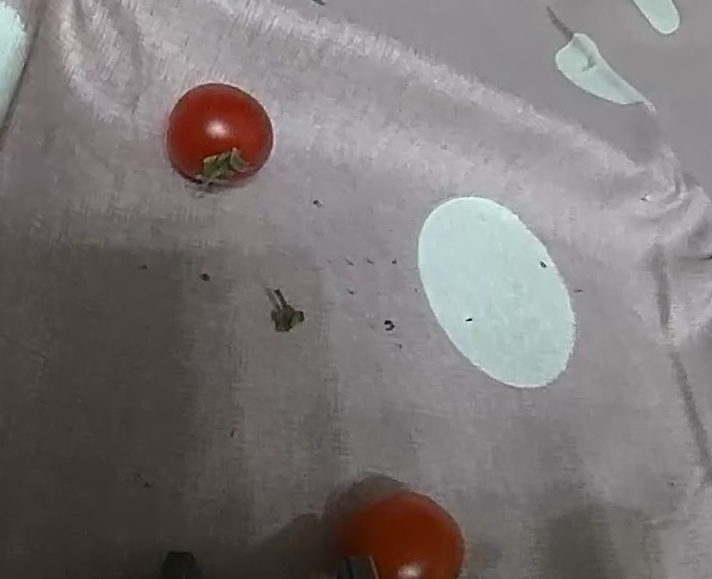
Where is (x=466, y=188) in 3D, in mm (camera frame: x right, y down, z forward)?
(39, -36, 224)

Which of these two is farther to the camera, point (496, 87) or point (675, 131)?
point (675, 131)

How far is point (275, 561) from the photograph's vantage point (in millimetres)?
127

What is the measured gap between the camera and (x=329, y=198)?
0.626 ft

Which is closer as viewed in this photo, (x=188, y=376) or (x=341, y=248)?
(x=188, y=376)

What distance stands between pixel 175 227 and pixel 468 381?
0.091 m

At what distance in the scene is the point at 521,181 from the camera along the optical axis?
0.762 feet

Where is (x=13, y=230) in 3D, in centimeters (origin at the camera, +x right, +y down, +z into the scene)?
(-7.0, -1.5, 12.1)

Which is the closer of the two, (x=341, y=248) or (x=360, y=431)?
(x=360, y=431)

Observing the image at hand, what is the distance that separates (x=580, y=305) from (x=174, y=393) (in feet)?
0.509

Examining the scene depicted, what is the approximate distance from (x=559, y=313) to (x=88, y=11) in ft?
0.580

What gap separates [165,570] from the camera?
0.102 metres

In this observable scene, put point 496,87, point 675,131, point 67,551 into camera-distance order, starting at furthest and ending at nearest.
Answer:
point 675,131 → point 496,87 → point 67,551

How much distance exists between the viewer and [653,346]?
0.240 metres

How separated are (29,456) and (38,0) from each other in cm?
11.2

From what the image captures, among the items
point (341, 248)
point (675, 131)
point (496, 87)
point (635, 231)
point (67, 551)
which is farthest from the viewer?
point (675, 131)

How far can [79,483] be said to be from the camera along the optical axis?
115mm

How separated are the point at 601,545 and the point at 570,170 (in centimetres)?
13.6

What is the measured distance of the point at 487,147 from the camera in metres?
0.221

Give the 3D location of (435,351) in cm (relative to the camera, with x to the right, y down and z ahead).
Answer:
(2.3, 1.7, 18.1)

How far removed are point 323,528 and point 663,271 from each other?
19.2cm

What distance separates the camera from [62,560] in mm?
105

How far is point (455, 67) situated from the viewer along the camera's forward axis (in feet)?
0.682
